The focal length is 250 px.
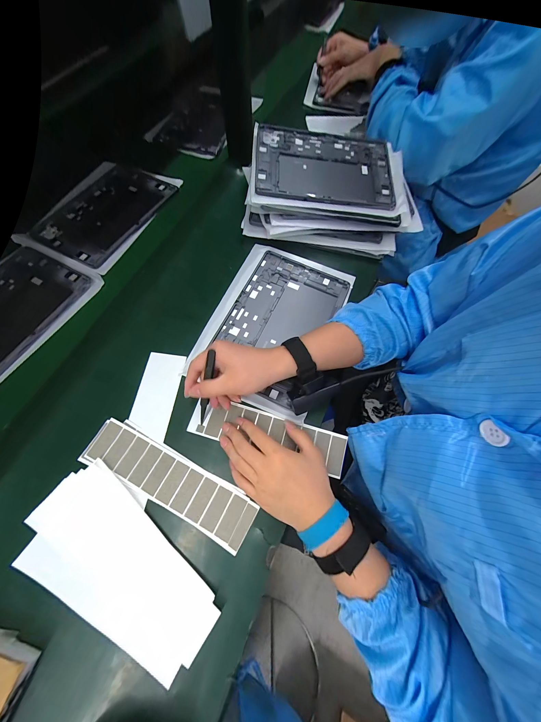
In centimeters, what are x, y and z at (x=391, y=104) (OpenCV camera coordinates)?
(24.0, -50.7, 49.0)

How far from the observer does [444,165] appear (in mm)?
513

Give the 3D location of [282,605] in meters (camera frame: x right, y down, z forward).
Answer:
(0.041, 0.820, 0.833)

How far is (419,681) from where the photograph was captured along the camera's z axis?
0.21 m

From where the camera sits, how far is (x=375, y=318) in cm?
31.9

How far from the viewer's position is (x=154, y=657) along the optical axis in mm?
263

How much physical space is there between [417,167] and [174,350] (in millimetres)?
608

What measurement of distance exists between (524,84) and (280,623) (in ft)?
4.64

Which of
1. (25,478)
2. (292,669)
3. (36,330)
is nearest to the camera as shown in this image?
(25,478)

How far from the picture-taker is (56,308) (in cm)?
41.9

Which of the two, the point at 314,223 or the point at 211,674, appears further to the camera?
the point at 314,223

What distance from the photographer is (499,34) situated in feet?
1.26

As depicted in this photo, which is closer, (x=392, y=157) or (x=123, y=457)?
(x=123, y=457)

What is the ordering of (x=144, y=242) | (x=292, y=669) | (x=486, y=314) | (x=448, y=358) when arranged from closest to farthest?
(x=486, y=314) < (x=448, y=358) < (x=144, y=242) < (x=292, y=669)

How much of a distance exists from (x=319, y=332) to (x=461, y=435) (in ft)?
0.60

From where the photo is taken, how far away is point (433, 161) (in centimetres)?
50.1

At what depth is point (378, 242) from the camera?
469 mm

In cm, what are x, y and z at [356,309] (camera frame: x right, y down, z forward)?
(11.6, -6.9, 33.2)

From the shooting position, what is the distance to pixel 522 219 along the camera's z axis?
240 mm

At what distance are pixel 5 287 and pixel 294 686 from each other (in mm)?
1251

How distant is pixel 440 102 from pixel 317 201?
0.28 m

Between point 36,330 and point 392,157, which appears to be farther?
point 392,157

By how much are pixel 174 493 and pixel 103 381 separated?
19.9cm
